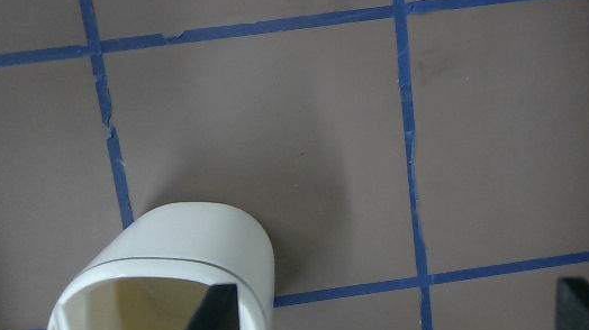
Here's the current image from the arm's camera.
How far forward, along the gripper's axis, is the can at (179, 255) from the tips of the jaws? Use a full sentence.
Depth-wise, along the approach, the can at (179, 255) lies in front of the fingers by 0.149 m.
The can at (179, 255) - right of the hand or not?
No
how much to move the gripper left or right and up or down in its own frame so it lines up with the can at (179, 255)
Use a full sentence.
It's 0.119 m left and 0.047 m down in the gripper's frame.
